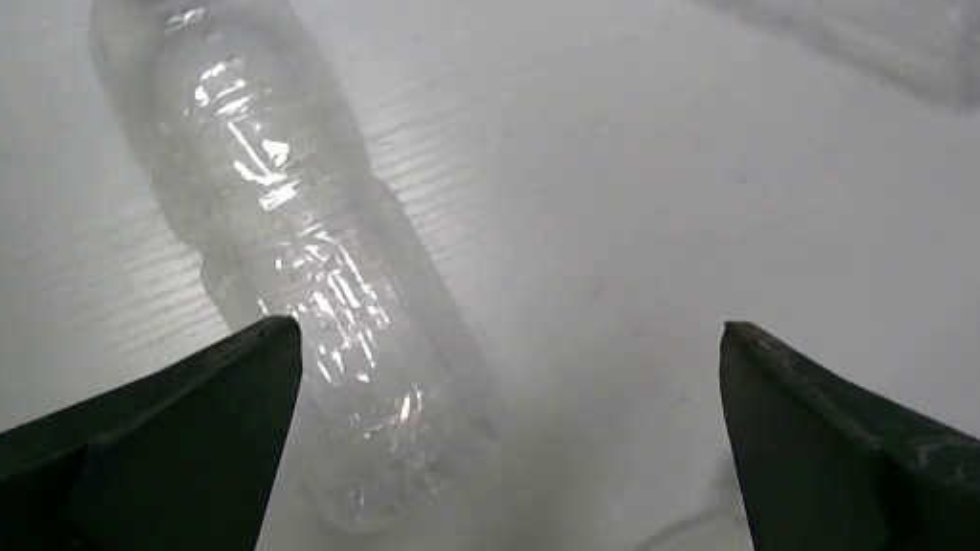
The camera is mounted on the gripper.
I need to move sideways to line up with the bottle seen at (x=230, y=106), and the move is 10 cm to the left.
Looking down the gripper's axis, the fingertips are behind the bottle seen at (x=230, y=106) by 12 cm.
